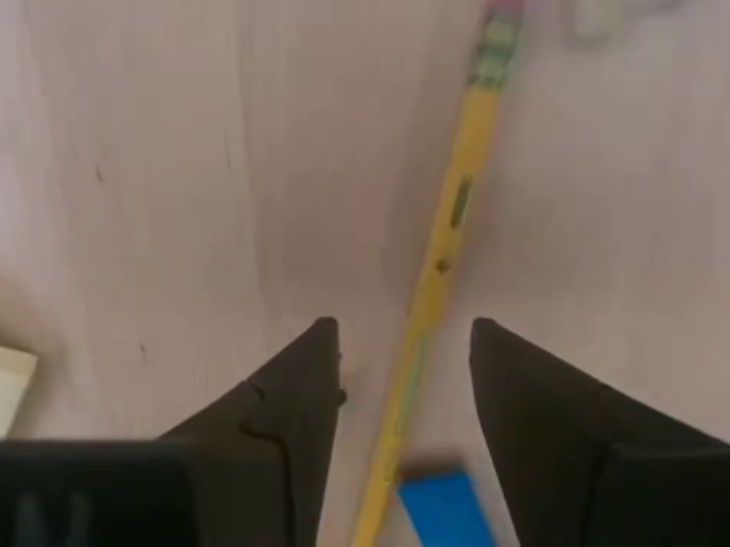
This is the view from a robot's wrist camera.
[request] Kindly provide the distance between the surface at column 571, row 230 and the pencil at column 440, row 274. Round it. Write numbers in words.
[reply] Three centimetres.
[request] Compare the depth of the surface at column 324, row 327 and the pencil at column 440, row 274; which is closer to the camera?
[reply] The surface at column 324, row 327.
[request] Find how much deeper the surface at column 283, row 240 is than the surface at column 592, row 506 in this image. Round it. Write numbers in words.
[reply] Six centimetres.
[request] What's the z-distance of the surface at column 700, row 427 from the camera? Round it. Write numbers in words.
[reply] Thirteen centimetres.
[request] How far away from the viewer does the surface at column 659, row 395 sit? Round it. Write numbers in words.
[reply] Thirteen centimetres.
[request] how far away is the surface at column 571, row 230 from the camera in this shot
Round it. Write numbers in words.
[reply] Twelve centimetres.
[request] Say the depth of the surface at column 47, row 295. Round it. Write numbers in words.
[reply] Thirteen centimetres.
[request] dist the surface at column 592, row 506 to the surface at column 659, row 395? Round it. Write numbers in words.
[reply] Eight centimetres.
